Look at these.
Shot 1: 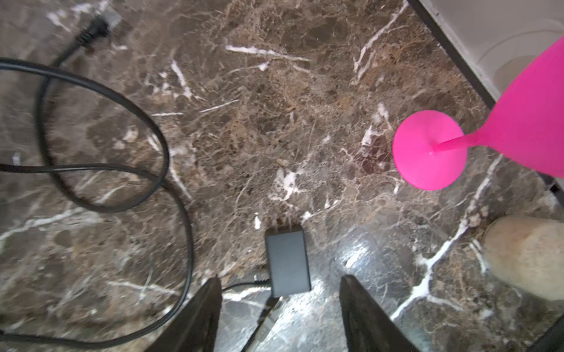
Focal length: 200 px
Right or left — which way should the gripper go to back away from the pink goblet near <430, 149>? left
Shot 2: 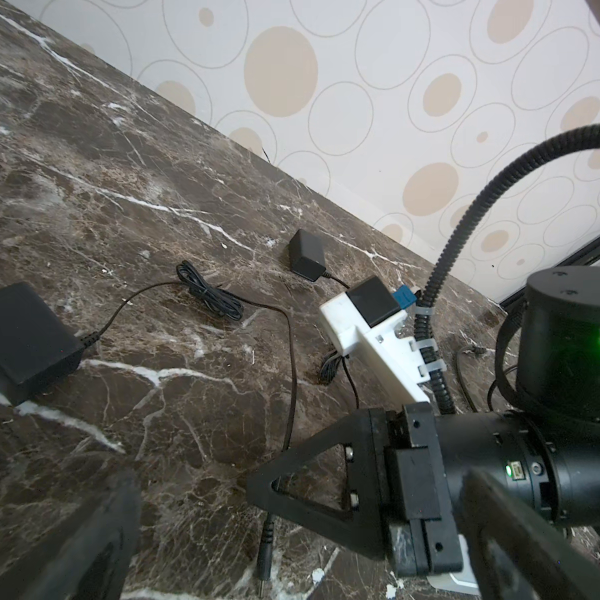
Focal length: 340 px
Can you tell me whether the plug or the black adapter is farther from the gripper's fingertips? black adapter
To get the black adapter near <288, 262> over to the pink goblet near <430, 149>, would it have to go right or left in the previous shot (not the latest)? right
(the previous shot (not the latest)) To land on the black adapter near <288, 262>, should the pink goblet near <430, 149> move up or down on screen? down
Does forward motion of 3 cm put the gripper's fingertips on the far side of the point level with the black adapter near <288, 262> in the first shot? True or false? false
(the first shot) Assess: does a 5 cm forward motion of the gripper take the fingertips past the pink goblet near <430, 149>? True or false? false
